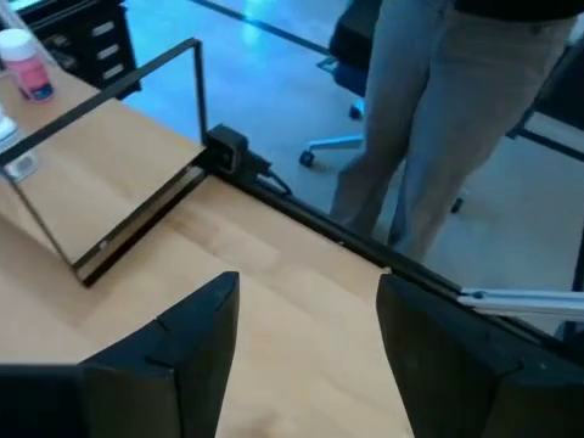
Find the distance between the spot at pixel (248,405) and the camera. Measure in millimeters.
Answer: 343 millimeters
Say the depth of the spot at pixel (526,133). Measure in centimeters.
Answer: 166.6 centimeters
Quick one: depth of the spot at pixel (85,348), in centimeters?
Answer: 36.1 centimeters
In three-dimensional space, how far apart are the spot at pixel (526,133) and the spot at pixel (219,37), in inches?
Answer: 59.2 inches
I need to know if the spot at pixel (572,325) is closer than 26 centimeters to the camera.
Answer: no
